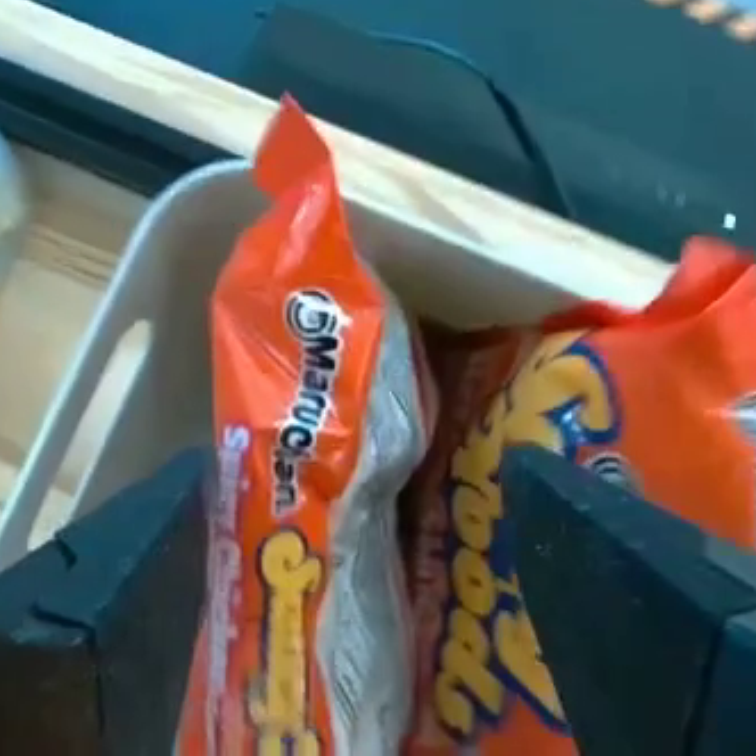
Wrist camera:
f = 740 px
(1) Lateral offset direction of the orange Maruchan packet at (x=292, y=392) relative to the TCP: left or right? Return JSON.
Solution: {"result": "left"}
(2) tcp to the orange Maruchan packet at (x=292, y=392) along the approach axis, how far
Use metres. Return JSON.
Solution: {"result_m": 0.008}
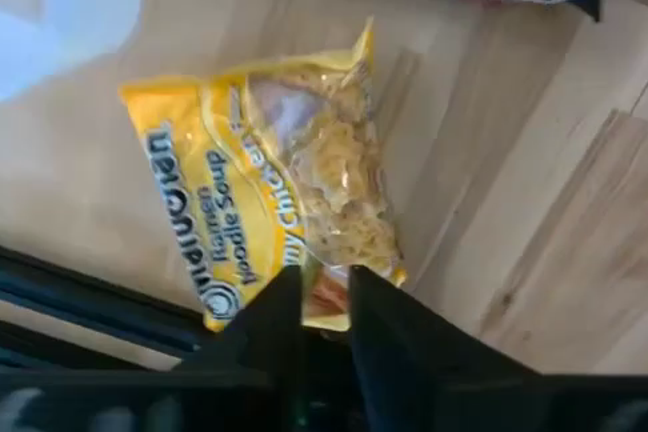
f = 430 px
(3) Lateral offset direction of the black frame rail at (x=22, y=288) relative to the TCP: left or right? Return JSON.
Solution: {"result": "left"}
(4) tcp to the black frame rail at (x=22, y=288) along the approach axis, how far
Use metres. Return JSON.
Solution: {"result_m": 0.107}
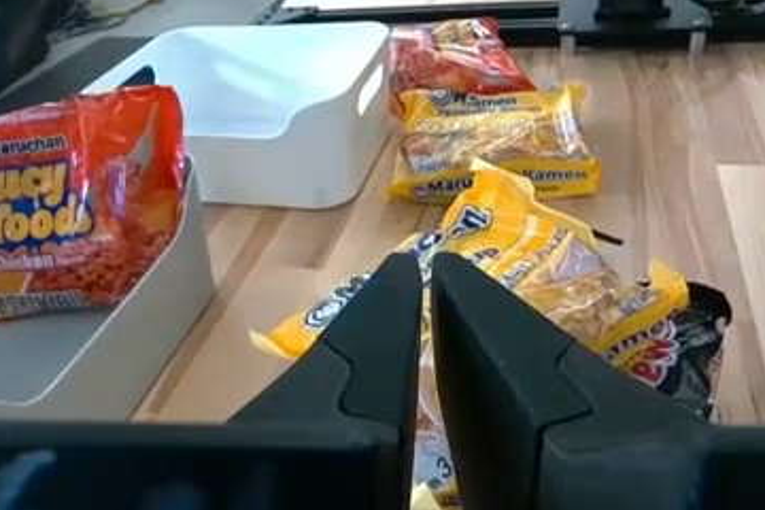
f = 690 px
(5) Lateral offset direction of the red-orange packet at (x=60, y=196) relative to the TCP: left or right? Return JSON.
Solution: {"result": "left"}
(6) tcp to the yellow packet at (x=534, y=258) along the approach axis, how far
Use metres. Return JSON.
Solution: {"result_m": 0.146}
